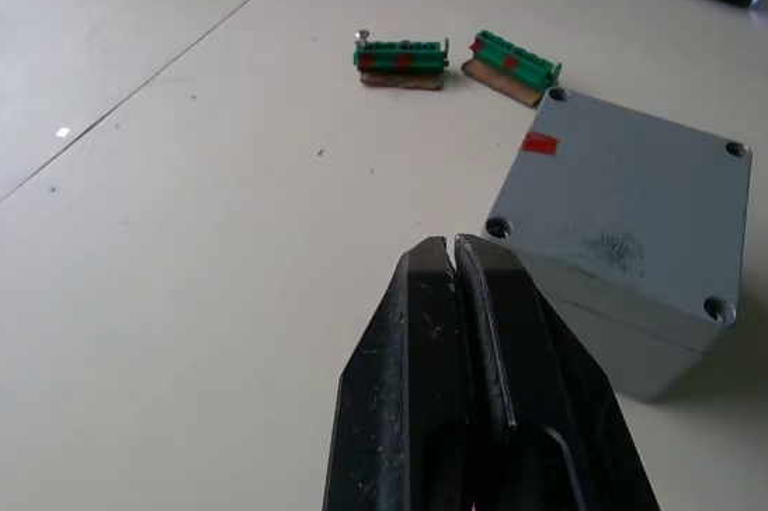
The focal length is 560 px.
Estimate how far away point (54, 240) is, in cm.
22.5
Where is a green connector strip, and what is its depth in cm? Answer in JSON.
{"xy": [537, 73], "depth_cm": 28.0}
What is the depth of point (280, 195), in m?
0.243
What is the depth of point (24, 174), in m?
0.246
